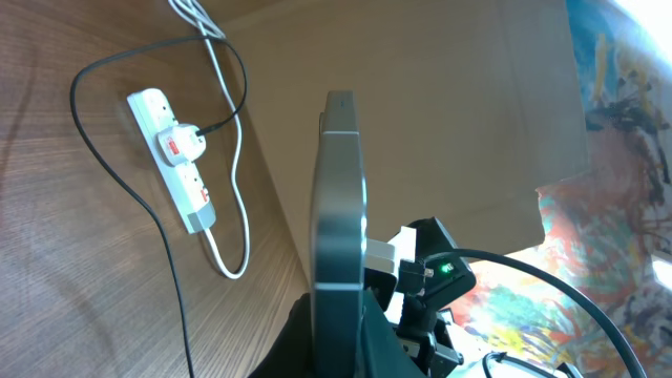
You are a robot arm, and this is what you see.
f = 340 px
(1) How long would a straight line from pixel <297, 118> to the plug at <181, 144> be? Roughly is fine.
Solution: 45 cm
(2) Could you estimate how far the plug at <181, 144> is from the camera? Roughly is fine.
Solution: 43 cm
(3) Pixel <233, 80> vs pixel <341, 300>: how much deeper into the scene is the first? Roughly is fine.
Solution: 76 cm
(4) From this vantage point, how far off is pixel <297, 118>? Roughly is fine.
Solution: 85 cm
